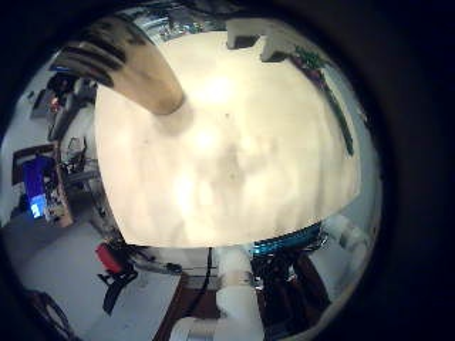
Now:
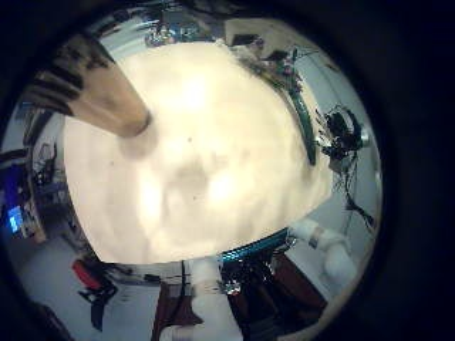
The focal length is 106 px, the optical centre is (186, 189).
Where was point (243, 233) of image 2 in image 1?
[281, 222]
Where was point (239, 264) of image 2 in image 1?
[267, 260]
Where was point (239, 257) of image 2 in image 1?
[270, 251]
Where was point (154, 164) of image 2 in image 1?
[190, 140]
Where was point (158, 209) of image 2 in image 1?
[193, 187]
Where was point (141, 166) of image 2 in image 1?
[175, 145]
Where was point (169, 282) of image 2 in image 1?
[189, 273]
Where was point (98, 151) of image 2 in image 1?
[133, 131]
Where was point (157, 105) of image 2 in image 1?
[191, 86]
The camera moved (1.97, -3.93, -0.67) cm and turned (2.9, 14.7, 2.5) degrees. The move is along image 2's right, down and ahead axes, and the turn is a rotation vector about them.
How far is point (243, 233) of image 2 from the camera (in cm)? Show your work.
Same point in image 1: (281, 222)
Lens distortion: too large to triangulate
Depth ≈ 26.1 cm
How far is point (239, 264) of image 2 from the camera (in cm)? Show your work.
Same point in image 1: (267, 260)
Lens distortion: too large to triangulate
Depth ≈ 34.7 cm
